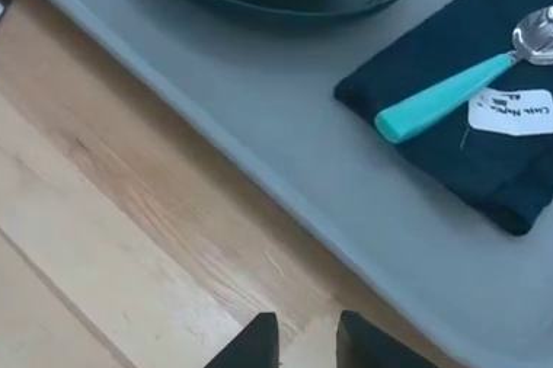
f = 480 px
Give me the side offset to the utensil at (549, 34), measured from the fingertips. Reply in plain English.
I need to move sideways to line up with the utensil at (549, 34), and the move is 0.173 m right.
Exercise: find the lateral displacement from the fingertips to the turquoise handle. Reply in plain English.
Compared with the fingertips, the turquoise handle sits off to the side by 0.067 m right.
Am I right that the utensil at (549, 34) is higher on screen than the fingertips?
Yes.
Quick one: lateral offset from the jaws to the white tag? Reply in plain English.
The off-center distance of the white tag from the gripper centerline is 0.137 m right.
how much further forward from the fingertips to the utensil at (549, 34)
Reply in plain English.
The remaining forward travel before the fingers are even with the utensil at (549, 34) is 0.235 m.
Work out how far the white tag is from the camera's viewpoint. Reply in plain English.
The white tag is at a depth of 0.274 m.
